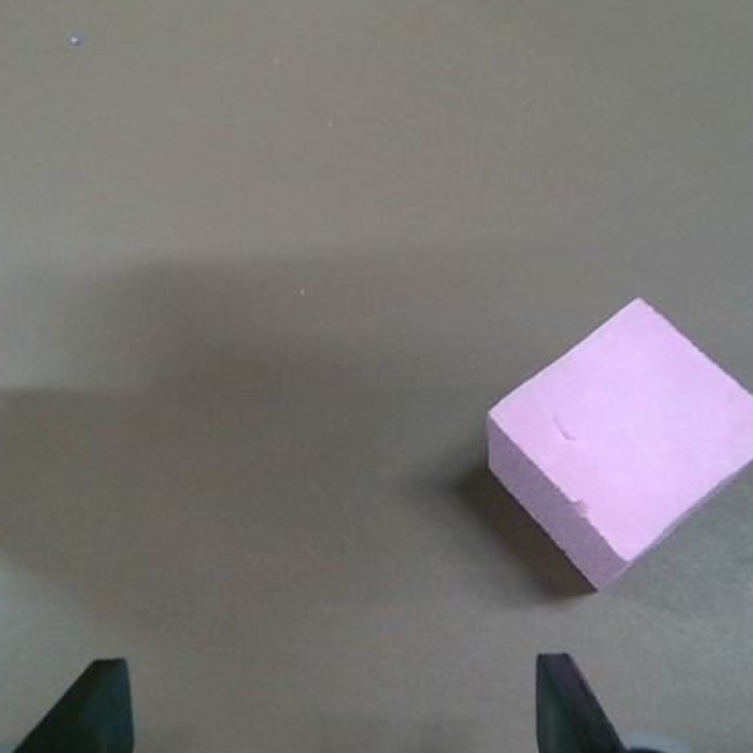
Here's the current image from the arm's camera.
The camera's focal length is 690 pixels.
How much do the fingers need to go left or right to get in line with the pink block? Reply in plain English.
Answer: From here, 8.1 centimetres right.
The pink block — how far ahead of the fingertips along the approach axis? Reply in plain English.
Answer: Close to 4.4 centimetres.
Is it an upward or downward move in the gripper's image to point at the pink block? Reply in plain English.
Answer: Looks like up.
